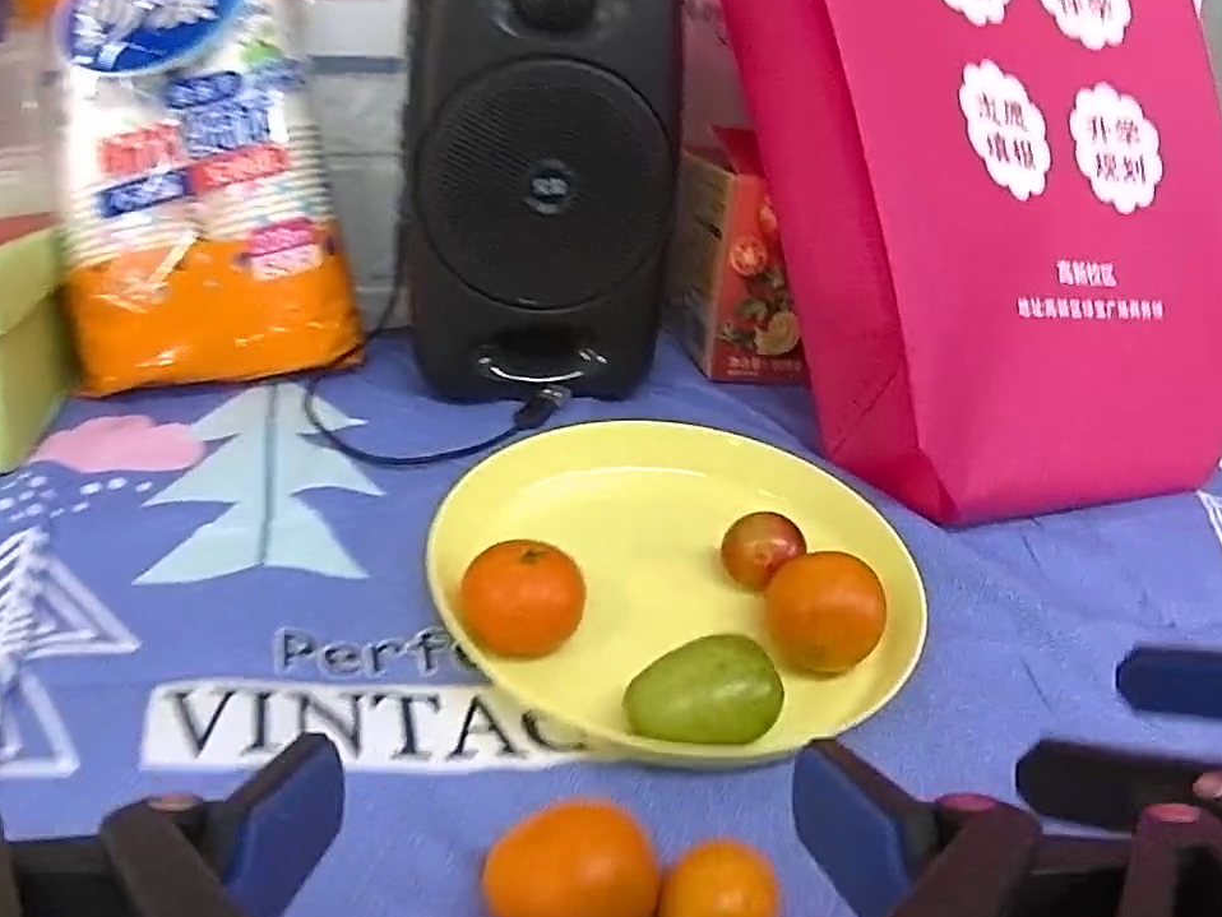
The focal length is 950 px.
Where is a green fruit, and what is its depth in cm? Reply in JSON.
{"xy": [706, 693], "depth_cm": 28.0}
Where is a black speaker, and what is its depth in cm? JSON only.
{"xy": [546, 161], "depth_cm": 40.8}
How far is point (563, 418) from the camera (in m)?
0.460
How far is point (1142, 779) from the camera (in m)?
0.153
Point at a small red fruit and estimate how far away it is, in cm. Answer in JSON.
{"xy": [760, 550], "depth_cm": 34.7}
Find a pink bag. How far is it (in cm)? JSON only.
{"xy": [977, 167], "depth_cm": 39.7}
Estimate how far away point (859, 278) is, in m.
0.389
